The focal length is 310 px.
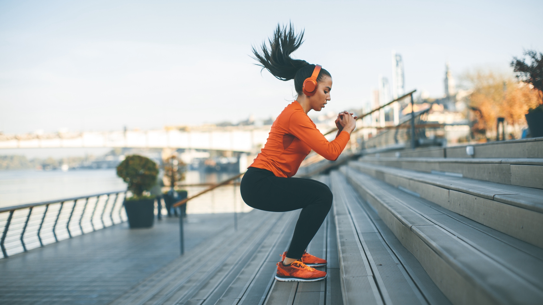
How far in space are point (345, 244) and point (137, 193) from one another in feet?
19.9

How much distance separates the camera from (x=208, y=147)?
33094 millimetres

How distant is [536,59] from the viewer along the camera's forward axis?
3.10 m

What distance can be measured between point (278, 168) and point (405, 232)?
35.4 inches

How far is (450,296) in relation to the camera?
123 cm

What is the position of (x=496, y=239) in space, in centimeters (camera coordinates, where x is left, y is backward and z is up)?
(-105, -146, -41)

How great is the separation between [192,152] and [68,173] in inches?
1073

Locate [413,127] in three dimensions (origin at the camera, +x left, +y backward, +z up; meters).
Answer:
(-2.56, -5.64, 0.45)

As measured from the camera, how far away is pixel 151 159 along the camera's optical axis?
748cm

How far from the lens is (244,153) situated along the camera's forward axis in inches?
1567

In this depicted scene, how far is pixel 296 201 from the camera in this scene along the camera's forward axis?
1.88 m

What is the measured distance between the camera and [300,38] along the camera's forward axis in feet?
6.89

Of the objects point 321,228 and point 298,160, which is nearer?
point 298,160

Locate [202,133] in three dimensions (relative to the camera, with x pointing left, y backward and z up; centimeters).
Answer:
(716, -3234, 200)

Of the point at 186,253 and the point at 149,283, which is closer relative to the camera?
the point at 149,283

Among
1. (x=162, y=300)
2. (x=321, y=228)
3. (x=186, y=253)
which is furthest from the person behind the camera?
(x=186, y=253)

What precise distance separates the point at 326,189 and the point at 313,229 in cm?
26

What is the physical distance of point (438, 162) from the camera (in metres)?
3.47

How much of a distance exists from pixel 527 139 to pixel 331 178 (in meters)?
6.12

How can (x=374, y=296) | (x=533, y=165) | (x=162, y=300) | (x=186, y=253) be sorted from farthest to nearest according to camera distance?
1. (x=186, y=253)
2. (x=162, y=300)
3. (x=533, y=165)
4. (x=374, y=296)

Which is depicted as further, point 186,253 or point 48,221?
point 48,221

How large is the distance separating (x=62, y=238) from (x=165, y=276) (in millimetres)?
3687

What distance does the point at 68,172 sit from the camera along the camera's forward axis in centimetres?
7725
